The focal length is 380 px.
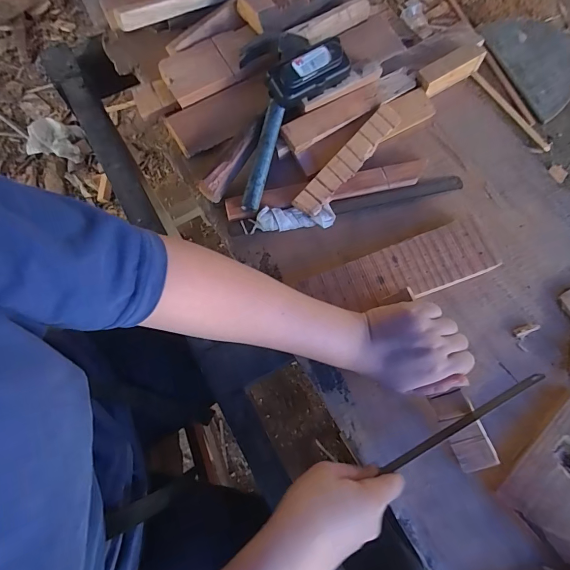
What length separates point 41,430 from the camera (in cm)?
19.8

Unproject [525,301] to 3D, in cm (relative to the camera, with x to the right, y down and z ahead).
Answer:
(28.0, 2.0, 43.8)

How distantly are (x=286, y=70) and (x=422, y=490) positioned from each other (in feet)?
1.594

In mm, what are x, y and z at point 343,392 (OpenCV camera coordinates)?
(63, 116, 404)

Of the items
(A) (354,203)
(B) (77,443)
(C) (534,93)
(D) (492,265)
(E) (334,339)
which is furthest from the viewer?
(C) (534,93)

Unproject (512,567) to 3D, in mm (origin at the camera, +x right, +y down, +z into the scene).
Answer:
(213, 264, 351)

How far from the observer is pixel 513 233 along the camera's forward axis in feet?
1.543

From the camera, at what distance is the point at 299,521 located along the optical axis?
0.958 feet

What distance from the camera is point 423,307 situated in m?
0.368

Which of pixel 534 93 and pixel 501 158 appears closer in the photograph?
pixel 501 158

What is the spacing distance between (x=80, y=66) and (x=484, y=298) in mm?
680

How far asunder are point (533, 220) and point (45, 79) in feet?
5.919

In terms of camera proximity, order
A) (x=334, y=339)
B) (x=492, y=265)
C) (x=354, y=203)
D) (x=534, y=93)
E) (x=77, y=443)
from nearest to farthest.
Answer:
(x=77, y=443), (x=334, y=339), (x=492, y=265), (x=354, y=203), (x=534, y=93)

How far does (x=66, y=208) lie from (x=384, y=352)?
0.290m

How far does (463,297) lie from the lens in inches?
17.34

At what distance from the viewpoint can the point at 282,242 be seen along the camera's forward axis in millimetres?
461

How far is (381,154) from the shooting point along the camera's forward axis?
0.502 m

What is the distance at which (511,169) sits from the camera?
1.633ft

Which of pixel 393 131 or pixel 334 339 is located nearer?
pixel 334 339

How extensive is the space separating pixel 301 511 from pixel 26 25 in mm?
2216

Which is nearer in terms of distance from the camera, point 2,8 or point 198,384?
point 198,384

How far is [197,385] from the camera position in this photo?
0.494 m

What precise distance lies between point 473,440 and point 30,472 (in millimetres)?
362
